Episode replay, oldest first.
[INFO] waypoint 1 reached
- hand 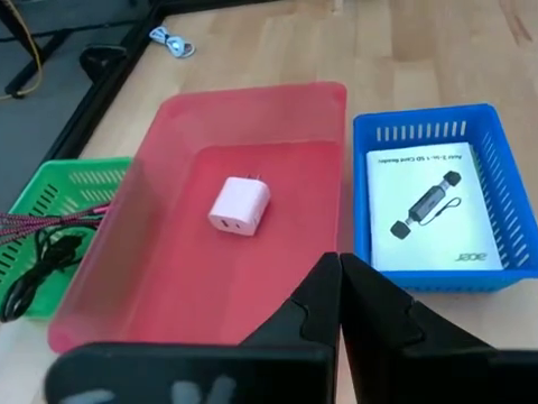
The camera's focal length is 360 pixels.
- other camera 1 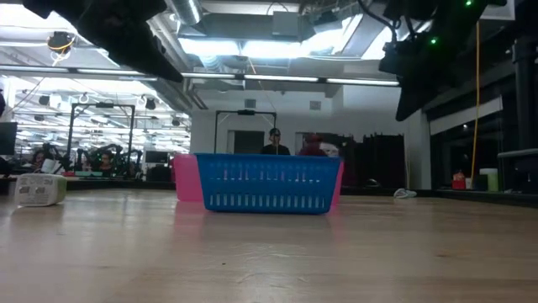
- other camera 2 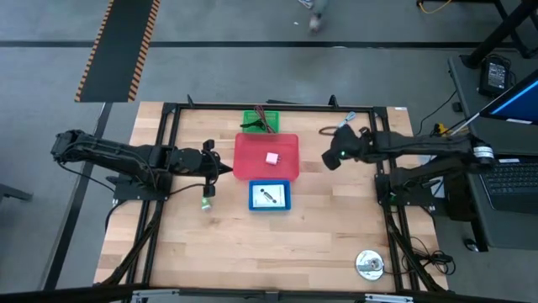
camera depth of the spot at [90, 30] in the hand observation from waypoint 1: 283 cm
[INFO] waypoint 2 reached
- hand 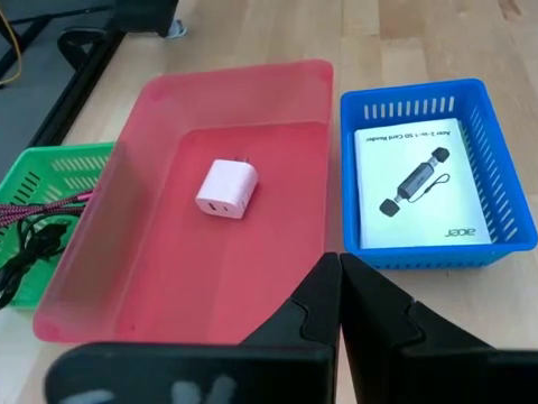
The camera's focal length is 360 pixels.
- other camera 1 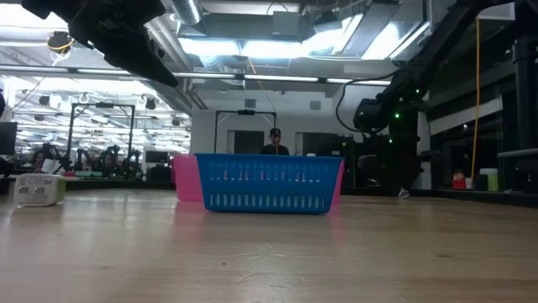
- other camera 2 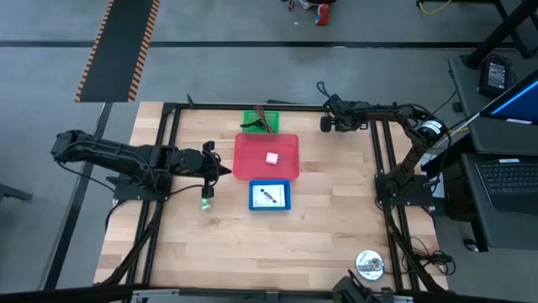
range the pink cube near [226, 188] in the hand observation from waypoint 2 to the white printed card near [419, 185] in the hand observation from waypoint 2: 16 cm
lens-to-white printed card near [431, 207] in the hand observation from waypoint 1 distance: 27 cm
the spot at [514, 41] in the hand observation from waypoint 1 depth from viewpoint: 42 cm
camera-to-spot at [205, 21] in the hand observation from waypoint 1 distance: 61 cm
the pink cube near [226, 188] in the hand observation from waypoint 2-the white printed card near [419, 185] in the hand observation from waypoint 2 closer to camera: the white printed card
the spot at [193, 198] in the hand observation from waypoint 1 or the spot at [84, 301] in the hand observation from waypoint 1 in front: the spot at [84, 301] in the hand observation from waypoint 1
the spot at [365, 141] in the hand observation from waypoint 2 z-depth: 30 cm
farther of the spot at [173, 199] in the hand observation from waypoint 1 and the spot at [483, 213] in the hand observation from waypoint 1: the spot at [173, 199] in the hand observation from waypoint 1
